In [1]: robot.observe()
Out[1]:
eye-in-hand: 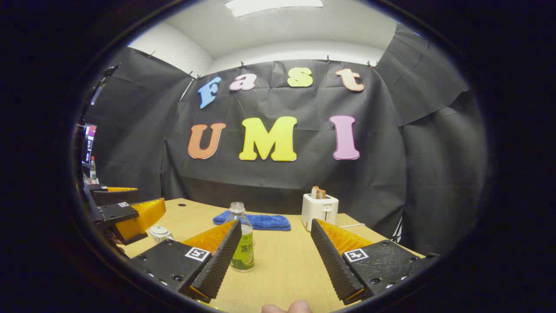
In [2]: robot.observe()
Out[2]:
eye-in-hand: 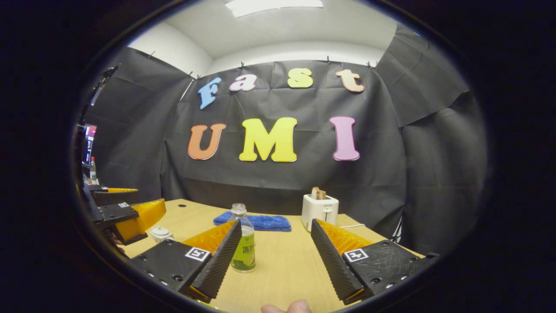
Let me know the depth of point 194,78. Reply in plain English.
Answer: Point 194,78 sits about 1.269 m away.
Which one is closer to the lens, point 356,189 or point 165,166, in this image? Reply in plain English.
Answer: Point 356,189, by the look of it.
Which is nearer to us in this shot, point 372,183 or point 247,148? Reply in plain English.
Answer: Point 372,183 is nearer.
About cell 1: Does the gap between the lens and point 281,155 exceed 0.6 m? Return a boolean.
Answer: True
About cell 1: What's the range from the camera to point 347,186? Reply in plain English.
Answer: Its depth is about 0.711 m.
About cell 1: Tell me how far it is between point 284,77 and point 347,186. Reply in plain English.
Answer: About 1.045 m.
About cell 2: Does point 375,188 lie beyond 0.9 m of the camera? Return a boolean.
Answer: False
